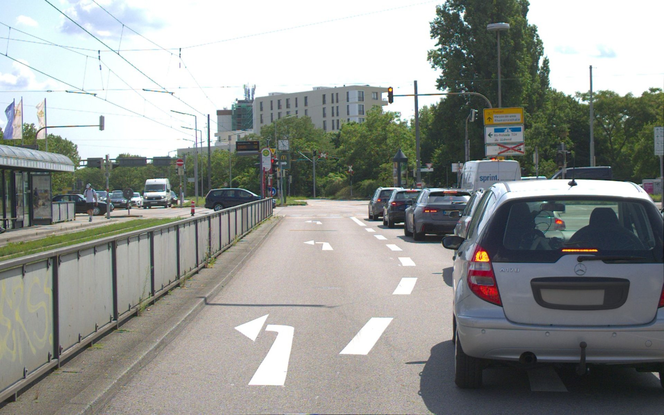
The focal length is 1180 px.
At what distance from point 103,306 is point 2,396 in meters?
3.28

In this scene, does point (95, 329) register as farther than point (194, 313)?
No

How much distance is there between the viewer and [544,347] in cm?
805

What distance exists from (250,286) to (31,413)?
1065 cm

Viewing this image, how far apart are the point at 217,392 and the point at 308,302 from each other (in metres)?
6.85

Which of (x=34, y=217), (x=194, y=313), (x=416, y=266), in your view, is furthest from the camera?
(x=34, y=217)

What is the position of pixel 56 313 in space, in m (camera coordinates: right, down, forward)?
(-2.04, 0.82, 8.83)

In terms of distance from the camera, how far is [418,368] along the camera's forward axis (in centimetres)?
1021

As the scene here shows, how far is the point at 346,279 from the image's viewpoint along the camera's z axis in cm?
1956

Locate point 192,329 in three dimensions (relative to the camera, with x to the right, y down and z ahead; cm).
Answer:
(-145, 132, 1248)

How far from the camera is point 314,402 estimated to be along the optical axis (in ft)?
27.5

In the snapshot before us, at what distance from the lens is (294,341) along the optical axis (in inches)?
465

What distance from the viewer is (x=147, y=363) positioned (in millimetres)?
9650

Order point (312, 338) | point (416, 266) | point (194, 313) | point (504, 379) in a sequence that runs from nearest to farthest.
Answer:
point (504, 379) → point (312, 338) → point (194, 313) → point (416, 266)

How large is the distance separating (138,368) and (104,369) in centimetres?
30

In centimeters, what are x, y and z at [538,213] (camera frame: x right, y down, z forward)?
(146, 7, 828)

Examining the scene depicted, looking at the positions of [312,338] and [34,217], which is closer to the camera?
[312,338]

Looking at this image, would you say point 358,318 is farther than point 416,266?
No

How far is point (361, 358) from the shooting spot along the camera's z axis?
1067 cm

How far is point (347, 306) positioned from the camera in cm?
1519

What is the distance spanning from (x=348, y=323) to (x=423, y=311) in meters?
1.62

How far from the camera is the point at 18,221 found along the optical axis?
1752 inches

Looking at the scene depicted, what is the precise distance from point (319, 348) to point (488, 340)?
3.34 m
